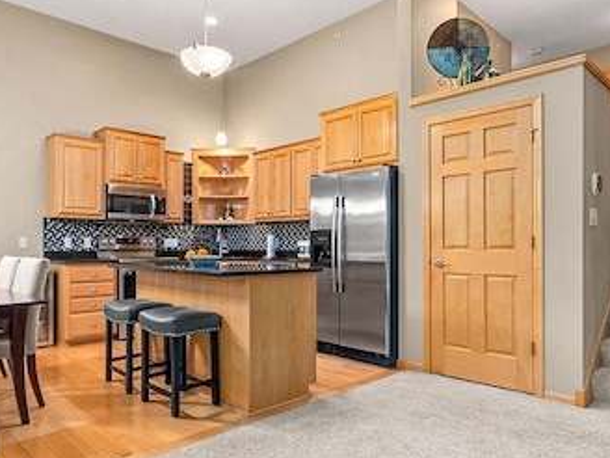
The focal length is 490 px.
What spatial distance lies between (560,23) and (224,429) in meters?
5.77

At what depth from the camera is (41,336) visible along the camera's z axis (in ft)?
15.3

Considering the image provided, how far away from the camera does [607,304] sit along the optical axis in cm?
385

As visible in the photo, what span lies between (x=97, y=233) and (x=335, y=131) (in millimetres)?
3107

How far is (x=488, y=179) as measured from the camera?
12.3 feet

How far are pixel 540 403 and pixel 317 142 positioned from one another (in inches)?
140

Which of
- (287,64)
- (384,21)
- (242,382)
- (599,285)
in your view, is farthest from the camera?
(287,64)

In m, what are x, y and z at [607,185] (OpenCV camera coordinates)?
(2.19, -0.32, 3.83)

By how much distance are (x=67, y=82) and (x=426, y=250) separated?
173 inches

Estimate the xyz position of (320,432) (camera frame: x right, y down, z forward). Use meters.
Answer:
(0.07, 1.13, 2.70)

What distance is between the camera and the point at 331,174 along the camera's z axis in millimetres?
4827

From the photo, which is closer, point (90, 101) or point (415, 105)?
point (415, 105)

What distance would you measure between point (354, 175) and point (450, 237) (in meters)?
1.05

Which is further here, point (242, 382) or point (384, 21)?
point (384, 21)

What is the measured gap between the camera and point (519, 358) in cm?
355

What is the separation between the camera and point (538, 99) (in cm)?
350

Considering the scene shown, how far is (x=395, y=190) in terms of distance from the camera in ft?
14.2

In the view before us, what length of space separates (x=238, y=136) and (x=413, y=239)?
3.65m

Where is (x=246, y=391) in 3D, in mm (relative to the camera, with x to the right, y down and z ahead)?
(-372, 997, 2944)

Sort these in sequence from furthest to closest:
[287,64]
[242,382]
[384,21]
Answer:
[287,64], [384,21], [242,382]

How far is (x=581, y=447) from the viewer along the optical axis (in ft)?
8.55

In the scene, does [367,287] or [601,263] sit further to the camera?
[367,287]

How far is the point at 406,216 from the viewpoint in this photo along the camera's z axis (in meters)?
4.27
